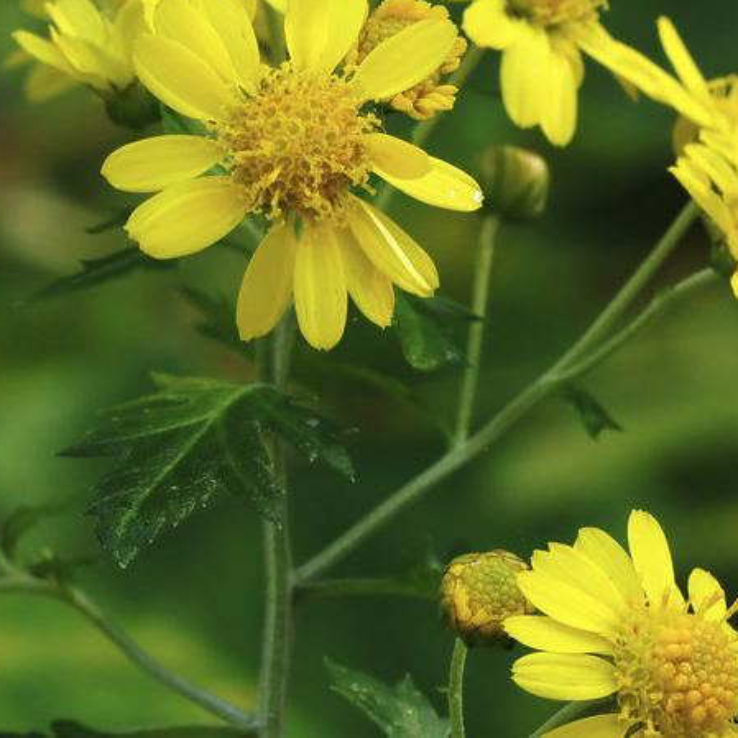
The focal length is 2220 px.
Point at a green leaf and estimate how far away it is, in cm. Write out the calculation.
Position in the image: (196, 456)
Opposite edges: (97, 488), (337, 426)
Span in the image = √((337 − 97)² + (488 − 426)²) = 248 px
True span ≈ 1.6 cm
Depth = focal length × true span / span in the image = 2220 × 1.6 / 248 = 14.3 cm
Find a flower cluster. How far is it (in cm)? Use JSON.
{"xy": [365, 66], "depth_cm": 14.9}
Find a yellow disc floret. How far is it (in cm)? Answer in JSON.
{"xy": [298, 145], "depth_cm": 14.6}
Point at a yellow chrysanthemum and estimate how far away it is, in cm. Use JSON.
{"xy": [286, 152], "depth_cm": 14.6}
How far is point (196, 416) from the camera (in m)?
0.145
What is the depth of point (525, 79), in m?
0.161
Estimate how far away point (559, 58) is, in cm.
16.7
